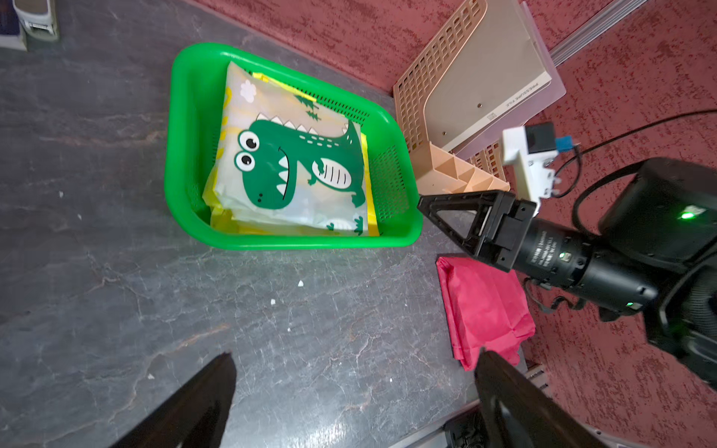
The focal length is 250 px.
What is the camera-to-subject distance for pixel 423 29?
1.935 ft

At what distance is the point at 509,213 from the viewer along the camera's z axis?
0.776 ft

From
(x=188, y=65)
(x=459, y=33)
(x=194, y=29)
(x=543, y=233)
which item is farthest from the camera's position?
(x=459, y=33)

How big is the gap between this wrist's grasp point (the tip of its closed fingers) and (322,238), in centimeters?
23.6

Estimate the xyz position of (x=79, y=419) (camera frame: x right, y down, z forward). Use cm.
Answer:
(-25.8, 17.2, 23.4)

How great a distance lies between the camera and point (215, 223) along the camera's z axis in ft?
1.076

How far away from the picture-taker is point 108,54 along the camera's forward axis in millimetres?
350

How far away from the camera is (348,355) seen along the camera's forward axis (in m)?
0.397

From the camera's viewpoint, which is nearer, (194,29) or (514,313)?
(194,29)

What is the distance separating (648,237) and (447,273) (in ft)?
1.302

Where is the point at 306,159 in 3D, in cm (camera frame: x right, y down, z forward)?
(-7.3, -8.6, 37.3)

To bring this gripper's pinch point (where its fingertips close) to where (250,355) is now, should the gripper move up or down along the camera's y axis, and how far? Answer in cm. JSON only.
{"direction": "down", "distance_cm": 11.1}

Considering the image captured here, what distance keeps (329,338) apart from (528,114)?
546mm

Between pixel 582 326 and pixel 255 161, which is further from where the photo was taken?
pixel 582 326

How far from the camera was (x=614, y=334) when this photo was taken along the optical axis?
0.566 metres

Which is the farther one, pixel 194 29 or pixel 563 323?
pixel 563 323

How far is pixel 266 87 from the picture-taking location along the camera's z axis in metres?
0.366

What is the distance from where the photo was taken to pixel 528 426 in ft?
0.225

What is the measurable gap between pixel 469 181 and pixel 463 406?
0.470 meters

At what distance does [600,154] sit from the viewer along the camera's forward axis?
60.8cm

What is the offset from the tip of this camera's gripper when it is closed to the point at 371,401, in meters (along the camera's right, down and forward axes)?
(0.024, 0.212, 0.298)

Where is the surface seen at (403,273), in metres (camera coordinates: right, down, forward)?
(0.098, 0.099, 0.518)

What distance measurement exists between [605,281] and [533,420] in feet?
0.763

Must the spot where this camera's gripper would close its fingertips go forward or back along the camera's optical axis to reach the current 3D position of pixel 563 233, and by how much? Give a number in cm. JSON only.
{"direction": "forward", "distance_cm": 14.4}

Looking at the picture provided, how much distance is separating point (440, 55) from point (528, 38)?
7.58 inches

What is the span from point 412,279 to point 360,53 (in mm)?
526

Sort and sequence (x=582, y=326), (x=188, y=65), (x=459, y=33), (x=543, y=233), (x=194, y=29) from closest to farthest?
(x=543, y=233) < (x=188, y=65) < (x=194, y=29) < (x=459, y=33) < (x=582, y=326)
